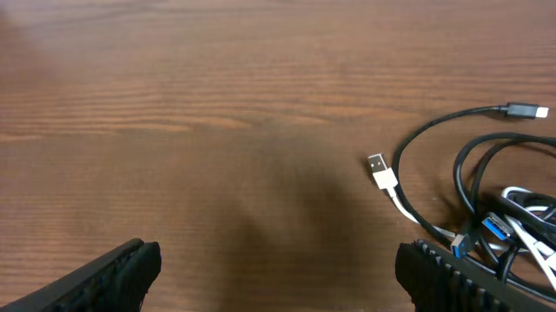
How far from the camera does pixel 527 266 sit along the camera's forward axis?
0.185 metres

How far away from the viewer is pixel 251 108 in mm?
288

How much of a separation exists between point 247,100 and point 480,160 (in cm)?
21.9

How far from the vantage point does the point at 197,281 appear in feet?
0.652

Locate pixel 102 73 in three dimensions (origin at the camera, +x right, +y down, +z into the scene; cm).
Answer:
(-21.9, -10.3, 34.5)

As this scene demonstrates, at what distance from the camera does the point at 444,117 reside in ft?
0.793

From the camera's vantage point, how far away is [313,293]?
0.188 m

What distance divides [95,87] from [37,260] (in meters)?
0.199

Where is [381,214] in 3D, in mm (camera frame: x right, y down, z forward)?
(77, 44, 214)

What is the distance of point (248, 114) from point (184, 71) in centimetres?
11.0

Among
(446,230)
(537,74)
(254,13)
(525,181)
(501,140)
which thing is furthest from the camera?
(254,13)

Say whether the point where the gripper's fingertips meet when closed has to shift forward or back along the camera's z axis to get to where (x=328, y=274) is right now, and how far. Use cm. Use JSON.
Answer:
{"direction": "forward", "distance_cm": 9.9}

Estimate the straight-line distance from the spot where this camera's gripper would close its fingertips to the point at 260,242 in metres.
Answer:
0.120

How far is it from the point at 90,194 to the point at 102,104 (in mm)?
117

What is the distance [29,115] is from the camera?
313 mm

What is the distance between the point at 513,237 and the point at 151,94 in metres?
0.336

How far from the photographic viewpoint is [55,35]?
407mm

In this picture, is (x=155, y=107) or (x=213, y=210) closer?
(x=213, y=210)

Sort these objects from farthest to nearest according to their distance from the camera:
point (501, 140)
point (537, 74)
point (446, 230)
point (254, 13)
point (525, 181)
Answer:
point (254, 13), point (537, 74), point (501, 140), point (525, 181), point (446, 230)

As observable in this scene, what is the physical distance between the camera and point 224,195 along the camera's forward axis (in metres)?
0.235

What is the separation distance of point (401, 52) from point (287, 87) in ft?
0.447

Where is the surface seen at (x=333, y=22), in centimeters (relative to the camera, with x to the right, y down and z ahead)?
(6.9, -17.3, 36.1)

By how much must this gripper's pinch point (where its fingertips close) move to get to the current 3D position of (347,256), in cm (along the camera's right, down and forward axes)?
(4.9, 3.7, 10.4)

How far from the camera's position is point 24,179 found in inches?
10.37

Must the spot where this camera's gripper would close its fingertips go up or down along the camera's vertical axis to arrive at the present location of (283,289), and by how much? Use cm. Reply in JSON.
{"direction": "down", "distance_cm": 5.7}

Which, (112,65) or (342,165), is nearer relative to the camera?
(342,165)
